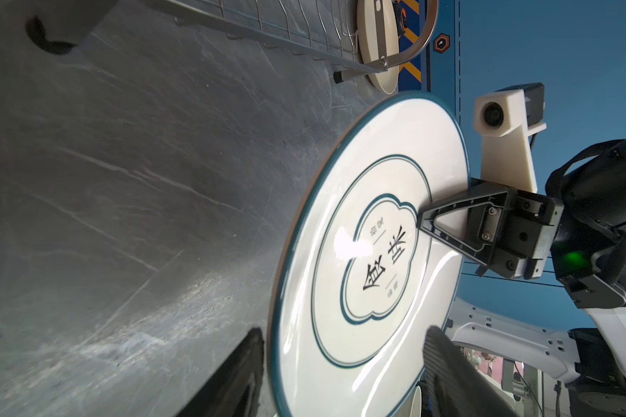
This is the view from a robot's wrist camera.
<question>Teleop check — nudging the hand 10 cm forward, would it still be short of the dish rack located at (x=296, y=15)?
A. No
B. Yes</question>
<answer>B</answer>
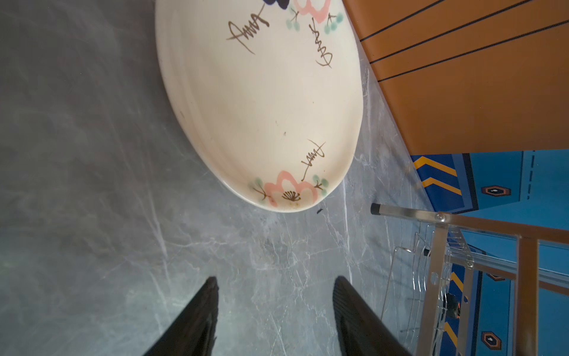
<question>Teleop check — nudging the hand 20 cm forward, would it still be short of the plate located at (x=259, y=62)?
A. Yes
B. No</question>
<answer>B</answer>
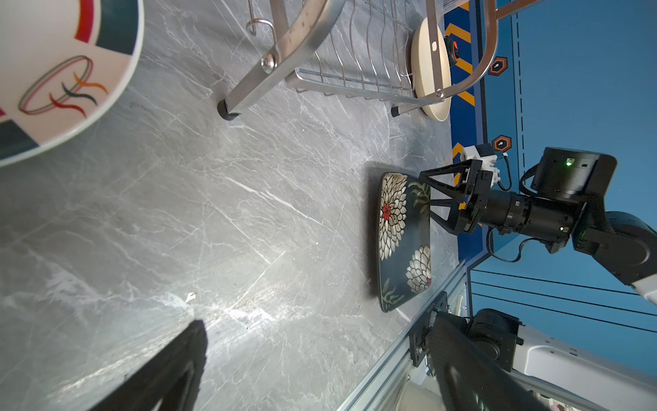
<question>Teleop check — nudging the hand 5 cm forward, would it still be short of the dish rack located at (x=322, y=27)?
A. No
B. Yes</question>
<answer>B</answer>
